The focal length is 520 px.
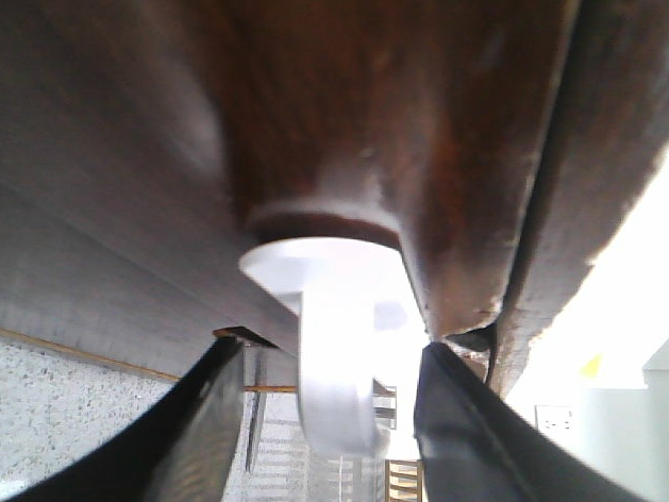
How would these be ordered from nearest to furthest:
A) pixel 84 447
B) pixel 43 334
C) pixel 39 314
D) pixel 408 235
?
pixel 408 235
pixel 39 314
pixel 43 334
pixel 84 447

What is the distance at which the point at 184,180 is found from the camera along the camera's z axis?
2.96 inches

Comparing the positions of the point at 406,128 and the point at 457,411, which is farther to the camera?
the point at 457,411

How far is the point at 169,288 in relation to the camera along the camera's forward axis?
130 mm

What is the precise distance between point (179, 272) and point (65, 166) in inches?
1.82

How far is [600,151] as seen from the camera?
63 mm

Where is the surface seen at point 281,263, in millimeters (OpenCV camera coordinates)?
(-9, 2, 93)

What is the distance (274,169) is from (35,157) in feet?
0.109

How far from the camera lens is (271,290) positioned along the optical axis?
10.6 centimetres

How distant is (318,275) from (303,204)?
22 mm

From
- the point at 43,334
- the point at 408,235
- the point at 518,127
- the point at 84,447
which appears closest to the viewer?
the point at 518,127

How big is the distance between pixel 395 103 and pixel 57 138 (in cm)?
4.4

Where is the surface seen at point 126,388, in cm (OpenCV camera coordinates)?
(-11.8, 7.8, 30.3)

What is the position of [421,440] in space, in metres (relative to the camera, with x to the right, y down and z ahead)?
(0.018, 0.039, 0.111)

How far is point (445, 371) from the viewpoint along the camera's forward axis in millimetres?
99

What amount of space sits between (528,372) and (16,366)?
22.8 centimetres

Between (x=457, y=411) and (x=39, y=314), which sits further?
(x=39, y=314)

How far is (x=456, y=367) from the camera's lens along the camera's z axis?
0.102 meters

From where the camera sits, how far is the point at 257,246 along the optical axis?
0.318 feet

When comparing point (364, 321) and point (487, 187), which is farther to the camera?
point (364, 321)

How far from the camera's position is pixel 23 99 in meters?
0.060

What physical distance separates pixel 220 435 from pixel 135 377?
0.796ft

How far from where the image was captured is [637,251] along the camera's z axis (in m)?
0.115
